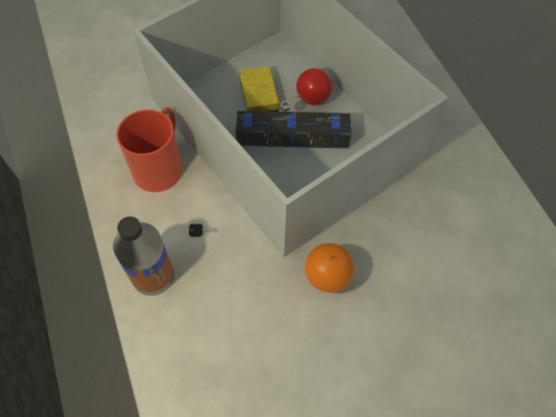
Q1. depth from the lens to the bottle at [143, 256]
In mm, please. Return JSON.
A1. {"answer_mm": 751}

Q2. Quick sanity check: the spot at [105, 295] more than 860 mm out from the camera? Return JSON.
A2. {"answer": true}

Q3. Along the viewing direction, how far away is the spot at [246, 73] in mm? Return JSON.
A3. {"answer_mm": 1035}

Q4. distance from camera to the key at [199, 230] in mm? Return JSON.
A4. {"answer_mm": 909}

